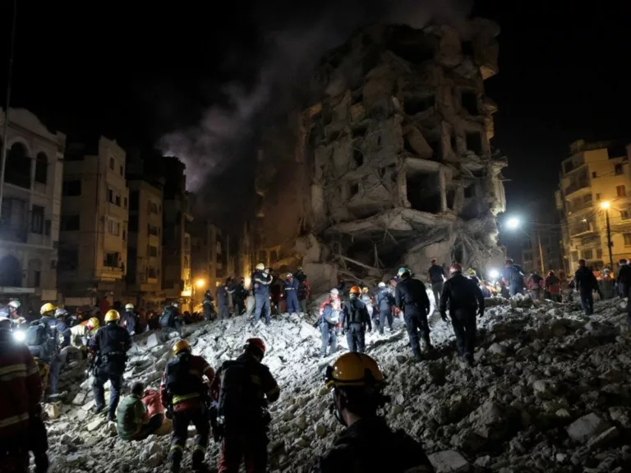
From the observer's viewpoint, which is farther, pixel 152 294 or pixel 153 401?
pixel 152 294

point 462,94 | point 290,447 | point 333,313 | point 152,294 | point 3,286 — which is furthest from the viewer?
point 152,294

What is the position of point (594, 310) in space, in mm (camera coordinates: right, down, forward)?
(9046, 2411, 12680)

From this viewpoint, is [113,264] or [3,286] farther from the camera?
[113,264]

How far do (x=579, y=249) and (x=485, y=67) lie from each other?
29.5 meters

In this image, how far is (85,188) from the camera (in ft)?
123

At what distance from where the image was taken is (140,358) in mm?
14039

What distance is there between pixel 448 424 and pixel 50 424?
9.76m

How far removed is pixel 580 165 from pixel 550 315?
47.9m

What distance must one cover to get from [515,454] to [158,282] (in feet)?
160

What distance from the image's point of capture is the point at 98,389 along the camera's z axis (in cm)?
998

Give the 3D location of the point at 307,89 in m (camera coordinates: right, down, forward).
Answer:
(-0.71, -13.28, 35.41)

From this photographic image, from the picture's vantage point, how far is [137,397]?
8227mm

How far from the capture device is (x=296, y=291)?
17125 millimetres

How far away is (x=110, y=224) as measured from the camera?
38.8 m

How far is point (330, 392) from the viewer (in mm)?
8102

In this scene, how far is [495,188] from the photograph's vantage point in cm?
3058

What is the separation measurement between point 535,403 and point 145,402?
789 cm

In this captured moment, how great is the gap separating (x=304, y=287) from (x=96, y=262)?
86.5 ft

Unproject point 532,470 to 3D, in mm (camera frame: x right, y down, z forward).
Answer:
(2493, 2681, 4484)

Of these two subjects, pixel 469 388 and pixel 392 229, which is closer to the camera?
pixel 469 388

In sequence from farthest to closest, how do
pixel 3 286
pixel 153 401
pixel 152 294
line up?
pixel 152 294 → pixel 3 286 → pixel 153 401

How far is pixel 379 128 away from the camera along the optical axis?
29094 mm
